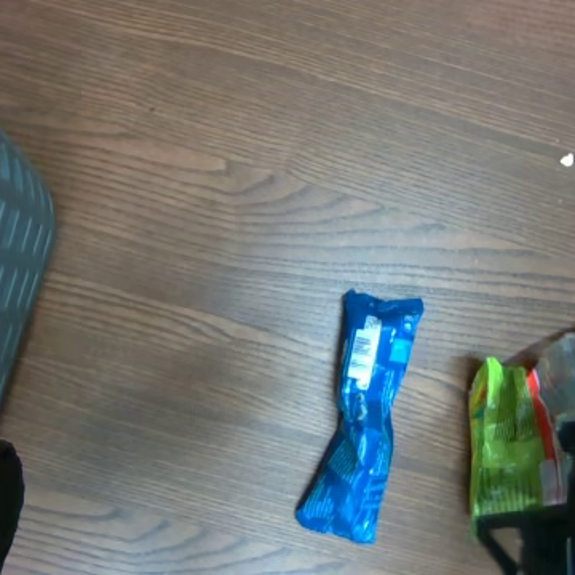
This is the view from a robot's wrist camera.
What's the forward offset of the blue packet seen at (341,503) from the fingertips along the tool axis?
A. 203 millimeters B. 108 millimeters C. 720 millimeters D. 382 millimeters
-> A
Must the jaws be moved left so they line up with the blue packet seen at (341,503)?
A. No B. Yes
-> A
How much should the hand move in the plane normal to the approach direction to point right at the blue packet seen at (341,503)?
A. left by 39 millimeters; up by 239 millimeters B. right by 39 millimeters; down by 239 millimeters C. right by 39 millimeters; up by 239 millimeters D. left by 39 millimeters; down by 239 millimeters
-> B
